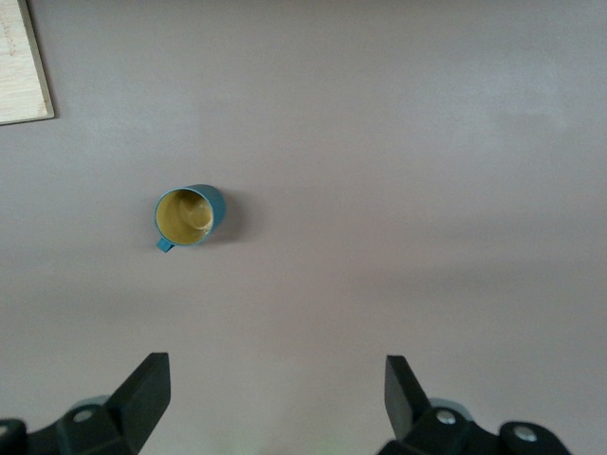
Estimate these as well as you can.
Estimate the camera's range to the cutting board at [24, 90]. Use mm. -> ~539 millimeters
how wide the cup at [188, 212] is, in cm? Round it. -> ~11 centimeters
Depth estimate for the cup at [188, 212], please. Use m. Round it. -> ~0.59 meters
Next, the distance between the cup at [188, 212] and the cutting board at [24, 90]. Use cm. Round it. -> ~30 centimeters
